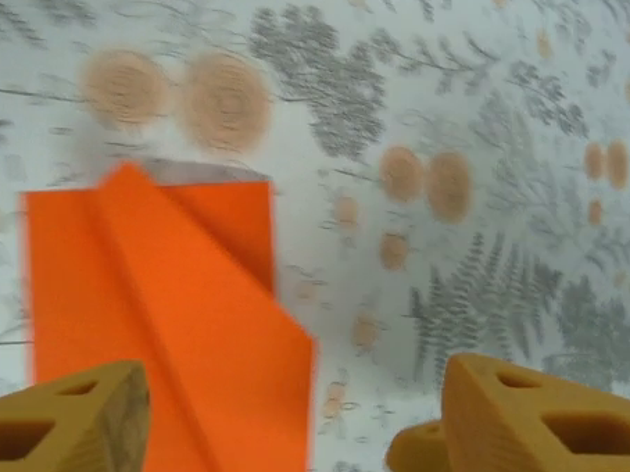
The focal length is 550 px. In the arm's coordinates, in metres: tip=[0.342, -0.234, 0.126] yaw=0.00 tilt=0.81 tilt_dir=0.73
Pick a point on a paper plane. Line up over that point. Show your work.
Paper plane: pixel (165, 319)
Where the gripper would land: (87, 302)
Gap right in the picture ≈ 0.022 m
Gap up in the picture ≈ -0.006 m
Picture right, in the arm's axes = (cos(yaw), sin(yaw)) = (cos(0.00), sin(0.00)) = (1.000, 0.000)
Picture up, in the arm's axes = (-sin(yaw), cos(yaw)) = (0.000, 1.000)
Move = gap right * picture right + gap up * picture up = 0.022 * (1.000, 0.000) + (-0.006) * (0.000, 1.000) = (0.022, -0.006) m
New position = tip + move = (0.342, -0.234) + (0.022, -0.006) = (0.364, -0.240) m
Distance to move = sqrt(0.022^2 + (-0.006)^2) = 0.023 m
Lined up to begin with (within 0.02 m)? 0.023 >= 0.02, so no
